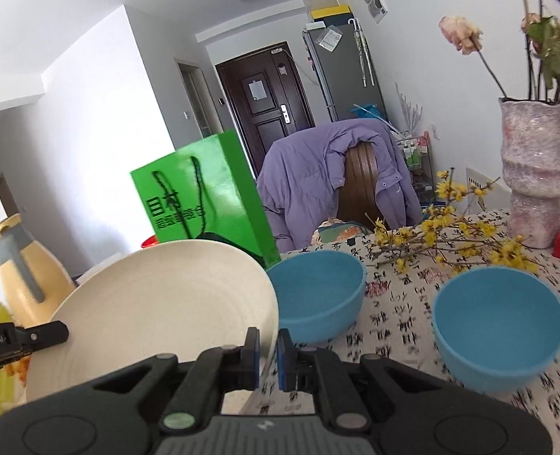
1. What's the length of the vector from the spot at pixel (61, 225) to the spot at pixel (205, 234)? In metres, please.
Somewhere around 3.619 m.
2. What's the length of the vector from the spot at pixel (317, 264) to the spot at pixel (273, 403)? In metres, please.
Somewhere around 0.201 m.
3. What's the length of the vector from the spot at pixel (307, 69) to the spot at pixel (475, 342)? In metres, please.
Somewhere around 4.559 m.
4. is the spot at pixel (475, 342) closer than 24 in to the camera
yes
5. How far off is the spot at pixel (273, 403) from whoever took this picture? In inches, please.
About 10.9 in.
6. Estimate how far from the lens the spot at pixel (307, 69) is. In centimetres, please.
Estimated at 402.3 cm.
